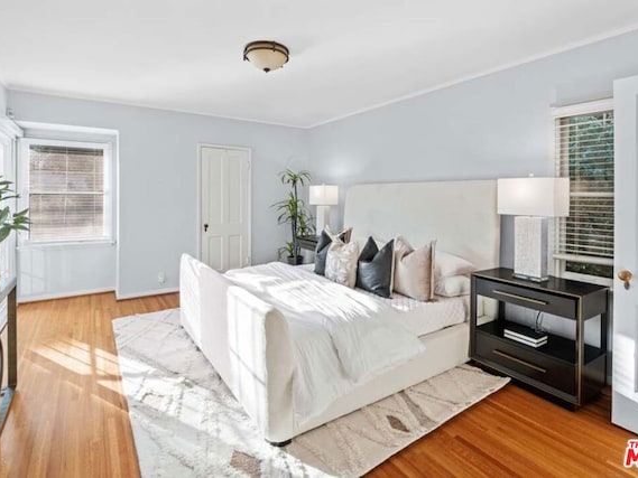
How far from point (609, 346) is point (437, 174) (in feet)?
6.80

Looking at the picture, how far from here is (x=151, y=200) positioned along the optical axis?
197 inches

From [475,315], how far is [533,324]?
0.56 m

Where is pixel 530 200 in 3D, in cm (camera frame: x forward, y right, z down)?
(265, 150, -27)

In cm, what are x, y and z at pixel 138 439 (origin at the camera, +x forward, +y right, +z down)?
(206, -99, 110)

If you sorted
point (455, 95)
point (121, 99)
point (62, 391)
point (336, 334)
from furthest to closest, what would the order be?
point (121, 99), point (455, 95), point (62, 391), point (336, 334)

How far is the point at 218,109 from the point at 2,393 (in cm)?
379

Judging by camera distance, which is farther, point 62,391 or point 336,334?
point 62,391

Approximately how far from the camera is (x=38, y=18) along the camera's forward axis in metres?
2.51

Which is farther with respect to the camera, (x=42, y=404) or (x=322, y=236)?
(x=322, y=236)

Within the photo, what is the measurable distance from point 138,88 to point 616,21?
4.24 m

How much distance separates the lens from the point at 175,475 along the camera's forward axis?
1804 millimetres

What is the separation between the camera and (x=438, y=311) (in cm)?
288

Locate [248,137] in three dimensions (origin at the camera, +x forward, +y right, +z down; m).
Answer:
(5.65, -1.06, -1.53)

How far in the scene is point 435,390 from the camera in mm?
2626

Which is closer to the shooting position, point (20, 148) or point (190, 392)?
point (190, 392)

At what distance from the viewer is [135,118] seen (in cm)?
479

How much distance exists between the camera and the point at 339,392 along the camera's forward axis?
2141 mm

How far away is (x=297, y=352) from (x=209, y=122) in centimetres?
422

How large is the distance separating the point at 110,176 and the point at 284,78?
3.10 m

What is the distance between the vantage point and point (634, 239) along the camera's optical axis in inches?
84.4

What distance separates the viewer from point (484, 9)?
2.34 m

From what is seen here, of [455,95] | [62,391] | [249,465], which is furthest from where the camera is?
[455,95]
